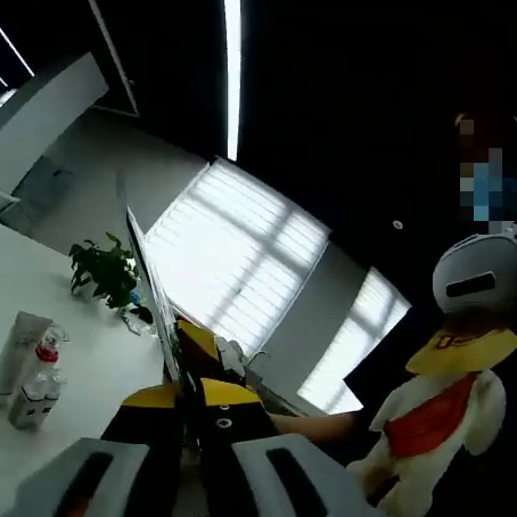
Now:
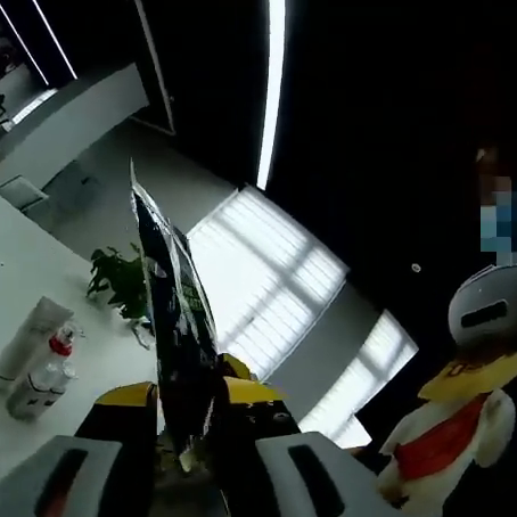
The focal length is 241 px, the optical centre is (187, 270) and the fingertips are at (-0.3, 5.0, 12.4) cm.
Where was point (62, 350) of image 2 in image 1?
[49, 357]
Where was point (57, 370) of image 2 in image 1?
[47, 379]
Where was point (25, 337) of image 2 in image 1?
[12, 352]
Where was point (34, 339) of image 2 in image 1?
[21, 352]
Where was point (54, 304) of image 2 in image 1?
[31, 316]
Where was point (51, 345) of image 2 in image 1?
[38, 354]
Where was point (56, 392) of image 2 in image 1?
[51, 398]
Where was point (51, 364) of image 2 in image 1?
[41, 374]
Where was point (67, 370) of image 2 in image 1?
[56, 377]
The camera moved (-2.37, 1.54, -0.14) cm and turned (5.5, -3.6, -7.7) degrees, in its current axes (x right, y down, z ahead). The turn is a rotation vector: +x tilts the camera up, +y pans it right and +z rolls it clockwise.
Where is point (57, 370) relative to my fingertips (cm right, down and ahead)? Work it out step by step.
Same point in image 1: (47, 379)
Lens distortion: too large to triangulate
Estimated depth ≈ 26.5 cm
Right of the camera ≈ -17.2 cm
Down from the camera ≈ 13.3 cm
From the fingertips = (right, down, depth) - fingertips = (-17.2, 13.3, 26.5) - (-0.3, 5.0, 12.4) = (-16.9, 8.3, 14.1) cm
Would closing now pinch that exact spot? no
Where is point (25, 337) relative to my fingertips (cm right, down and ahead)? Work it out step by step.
Same point in image 1: (12, 352)
Lens distortion: too large to triangulate
Estimated depth ≈ 25.1 cm
Right of the camera ≈ -20.9 cm
Down from the camera ≈ 8.7 cm
From the fingertips = (right, down, depth) - fingertips = (-20.9, 8.7, 25.1) - (-0.3, 5.0, 12.4) = (-20.6, 3.7, 12.7) cm
Would closing now pinch that exact spot? no
